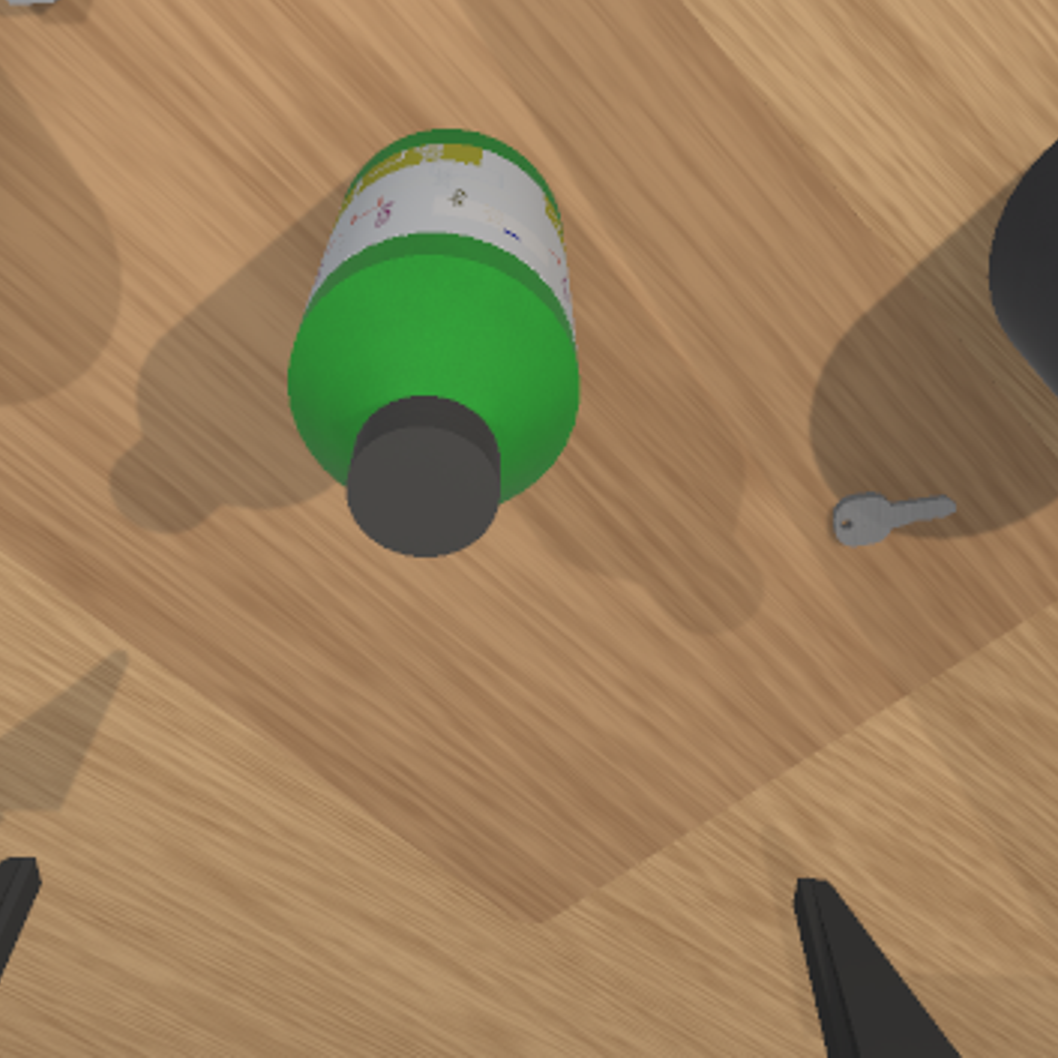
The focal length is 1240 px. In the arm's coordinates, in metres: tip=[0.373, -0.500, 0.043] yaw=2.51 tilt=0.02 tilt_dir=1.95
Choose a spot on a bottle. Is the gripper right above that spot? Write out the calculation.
Bottle: pixel (439, 340)
Going straight down, the gripper lands at: (450, 452)
Offset right in the picture ≈ -0.003 m
Offset up in the picture ≈ 0.011 m
Picture right, in the arm's axes = (cos(yaw), sin(yaw)) = (cos(2.51), sin(2.51)) = (-0.807, 0.590)
Picture up, in the arm's axes = (-sin(yaw), cos(yaw)) = (-0.590, -0.807)
Move = offset right · picture right + offset up · picture up = -0.003 · (-0.807, 0.590) + 0.011 · (-0.590, -0.807) = (-0.004, -0.011) m
New position = tip + move = (0.373, -0.500) + (-0.004, -0.011) = (0.369, -0.511) m
Distance to move = √((-0.004)² + (-0.011)²) = 0.012 m
Lined up (within 0.02 m)? 0.012 < 0.02, so yes
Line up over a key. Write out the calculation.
Key: pixel (882, 517)
Going straight down, the gripper lands at: (450, 452)
Offset right in the picture ≈ 0.136 m
Offset up in the picture ≈ -0.101 m
Picture right, in the arm's axes = (cos(yaw), sin(yaw)) = (cos(2.51), sin(2.51)) = (-0.807, 0.590)
Picture up, in the arm's axes = (-sin(yaw), cos(yaw)) = (-0.590, -0.807)
Move = offset right · picture right + offset up · picture up = 0.136 · (-0.807, 0.590) + (-0.101) · (-0.590, -0.807) = (-0.050, 0.162) m
New position = tip + move = (0.373, -0.500) + (-0.050, 0.162) = (0.323, -0.338) m
Distance to move = √((-0.050)² + 0.162²) = 0.170 m
Lined up before moving (within 0.02 m)? 0.170 ≥ 0.02, so no
